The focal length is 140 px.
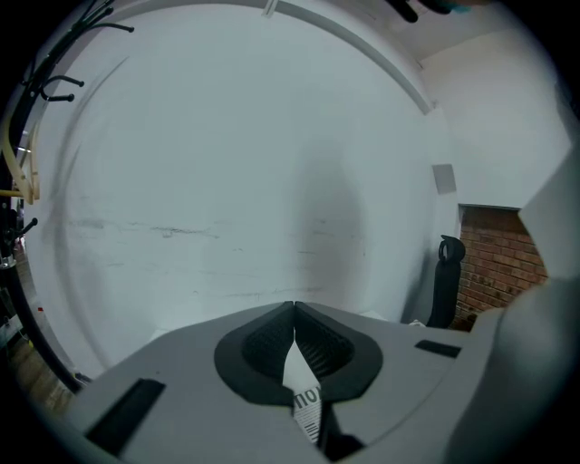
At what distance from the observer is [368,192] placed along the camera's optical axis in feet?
1.38

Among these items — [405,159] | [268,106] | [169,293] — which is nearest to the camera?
[169,293]

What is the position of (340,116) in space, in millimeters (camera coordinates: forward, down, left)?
(349, -373, -154)

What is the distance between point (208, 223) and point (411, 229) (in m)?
0.85

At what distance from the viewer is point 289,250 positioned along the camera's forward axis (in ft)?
1.13

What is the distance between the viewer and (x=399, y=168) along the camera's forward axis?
0.48m

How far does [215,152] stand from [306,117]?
0.26 m

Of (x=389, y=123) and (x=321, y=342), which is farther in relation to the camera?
(x=389, y=123)

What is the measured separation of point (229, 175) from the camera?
274mm

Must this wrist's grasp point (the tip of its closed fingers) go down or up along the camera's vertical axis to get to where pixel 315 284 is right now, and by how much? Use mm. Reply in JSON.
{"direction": "down", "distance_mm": 98}

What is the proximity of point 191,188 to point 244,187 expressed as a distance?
11.6 cm

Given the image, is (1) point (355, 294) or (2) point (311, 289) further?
(1) point (355, 294)

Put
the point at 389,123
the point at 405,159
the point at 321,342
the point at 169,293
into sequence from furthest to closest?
the point at 405,159 > the point at 389,123 > the point at 169,293 > the point at 321,342

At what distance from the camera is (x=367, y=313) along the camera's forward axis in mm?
497

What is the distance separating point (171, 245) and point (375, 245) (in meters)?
0.62

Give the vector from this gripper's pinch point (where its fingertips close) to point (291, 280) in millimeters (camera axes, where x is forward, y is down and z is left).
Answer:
(247, 75, 10)

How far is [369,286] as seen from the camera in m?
0.49

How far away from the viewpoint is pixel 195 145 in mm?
236

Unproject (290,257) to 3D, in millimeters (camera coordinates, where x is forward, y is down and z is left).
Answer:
(348, 65, 4)

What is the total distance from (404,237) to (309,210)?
0.54 m

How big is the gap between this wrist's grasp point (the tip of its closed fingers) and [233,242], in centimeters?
23.4

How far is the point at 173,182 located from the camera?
233 mm

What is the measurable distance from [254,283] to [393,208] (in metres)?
0.58

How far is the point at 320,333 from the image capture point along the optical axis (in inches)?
2.88

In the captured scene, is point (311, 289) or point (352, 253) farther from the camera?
point (352, 253)

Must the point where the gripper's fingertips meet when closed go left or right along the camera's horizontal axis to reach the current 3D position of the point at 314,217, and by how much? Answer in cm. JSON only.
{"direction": "right", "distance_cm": 5.0}

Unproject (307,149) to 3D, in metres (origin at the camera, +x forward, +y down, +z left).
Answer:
(0.328, -0.220, -0.041)
